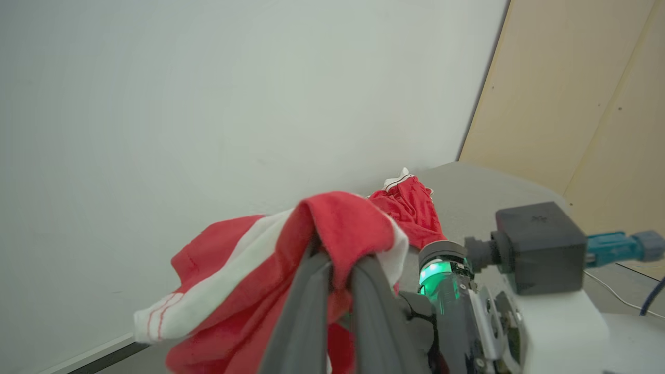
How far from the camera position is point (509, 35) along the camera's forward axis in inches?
43.59

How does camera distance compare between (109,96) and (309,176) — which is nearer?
(109,96)

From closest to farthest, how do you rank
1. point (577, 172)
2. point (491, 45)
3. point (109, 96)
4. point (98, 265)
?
point (109, 96) → point (98, 265) → point (577, 172) → point (491, 45)

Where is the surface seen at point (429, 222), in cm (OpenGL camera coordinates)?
(21.5, -5.4, -56.0)

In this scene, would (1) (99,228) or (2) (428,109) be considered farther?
(2) (428,109)

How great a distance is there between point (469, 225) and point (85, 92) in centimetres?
84.4

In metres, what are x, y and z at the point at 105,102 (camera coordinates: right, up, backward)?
(-0.373, 0.157, -0.399)

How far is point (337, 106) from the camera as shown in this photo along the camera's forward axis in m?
0.750

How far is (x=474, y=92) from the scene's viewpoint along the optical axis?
53.72 inches

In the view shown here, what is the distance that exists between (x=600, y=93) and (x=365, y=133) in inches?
37.89

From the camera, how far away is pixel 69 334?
0.473 meters

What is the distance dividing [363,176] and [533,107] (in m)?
0.869

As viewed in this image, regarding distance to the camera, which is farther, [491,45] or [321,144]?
[491,45]

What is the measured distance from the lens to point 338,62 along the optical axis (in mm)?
695

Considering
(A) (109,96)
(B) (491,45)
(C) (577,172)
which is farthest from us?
(B) (491,45)

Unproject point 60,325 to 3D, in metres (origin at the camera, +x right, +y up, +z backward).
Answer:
(-0.528, -0.249, -0.457)

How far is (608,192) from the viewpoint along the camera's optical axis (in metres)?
0.994

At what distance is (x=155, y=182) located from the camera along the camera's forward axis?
493mm

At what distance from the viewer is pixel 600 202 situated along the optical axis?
1.016 metres

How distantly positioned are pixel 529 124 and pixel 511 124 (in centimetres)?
7.3

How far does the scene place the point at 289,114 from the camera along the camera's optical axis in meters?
0.650

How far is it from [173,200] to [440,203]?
29.03 inches

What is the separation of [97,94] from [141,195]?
0.187m
